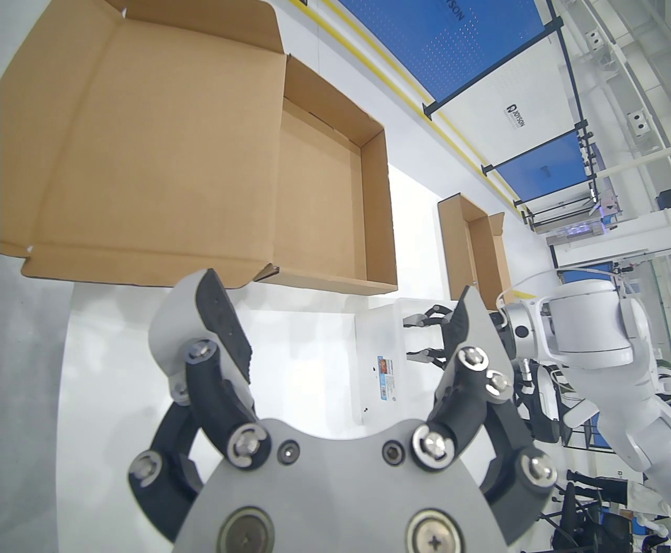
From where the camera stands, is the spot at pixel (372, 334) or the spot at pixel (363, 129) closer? The spot at pixel (372, 334)
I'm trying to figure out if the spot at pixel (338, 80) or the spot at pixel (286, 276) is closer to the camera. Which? The spot at pixel (286, 276)
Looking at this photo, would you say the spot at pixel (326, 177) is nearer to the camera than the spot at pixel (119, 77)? No
